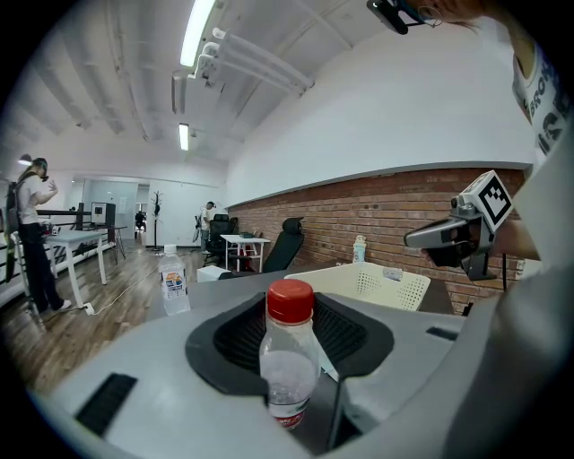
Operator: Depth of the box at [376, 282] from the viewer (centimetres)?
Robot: 41.9cm.
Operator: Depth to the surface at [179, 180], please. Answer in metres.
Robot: 3.527m.
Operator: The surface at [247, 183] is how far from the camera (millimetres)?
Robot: 2622mm.
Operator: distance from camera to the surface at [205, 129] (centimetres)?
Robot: 256.5cm.
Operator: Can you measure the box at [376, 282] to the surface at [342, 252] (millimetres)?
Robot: 722mm.
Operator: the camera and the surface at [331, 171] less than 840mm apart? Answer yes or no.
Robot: No.
